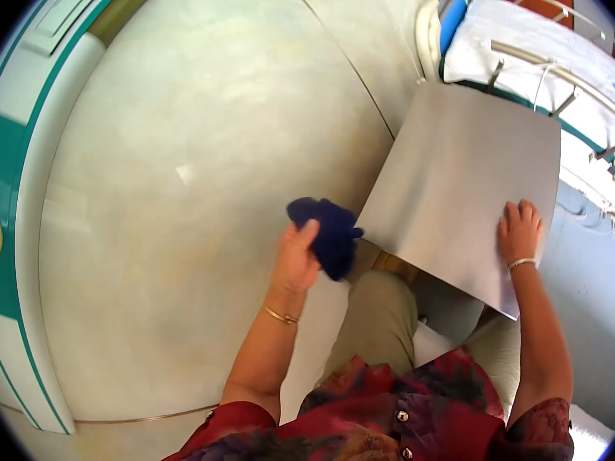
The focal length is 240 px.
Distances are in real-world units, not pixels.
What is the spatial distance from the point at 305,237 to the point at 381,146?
1.586ft

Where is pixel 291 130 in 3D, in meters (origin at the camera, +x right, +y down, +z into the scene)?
(-0.033, -0.199, 0.443)

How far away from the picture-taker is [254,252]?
491 millimetres

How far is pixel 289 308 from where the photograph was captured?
0.319m

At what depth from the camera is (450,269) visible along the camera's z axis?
82.5cm

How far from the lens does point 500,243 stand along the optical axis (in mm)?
308

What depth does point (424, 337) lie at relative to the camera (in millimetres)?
441

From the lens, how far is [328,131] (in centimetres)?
50.5

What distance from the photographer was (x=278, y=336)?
12.21 inches

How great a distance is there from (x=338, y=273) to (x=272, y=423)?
30.0 cm

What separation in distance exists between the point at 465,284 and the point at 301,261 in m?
0.844

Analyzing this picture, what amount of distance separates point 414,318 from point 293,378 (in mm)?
617

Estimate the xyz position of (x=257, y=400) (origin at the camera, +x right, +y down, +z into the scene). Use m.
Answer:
(-0.070, 0.231, 0.257)

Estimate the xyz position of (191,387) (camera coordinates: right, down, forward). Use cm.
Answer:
(-31.7, 42.2, 47.9)

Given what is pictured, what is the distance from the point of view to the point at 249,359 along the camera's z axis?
0.291 metres

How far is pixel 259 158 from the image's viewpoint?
429 mm
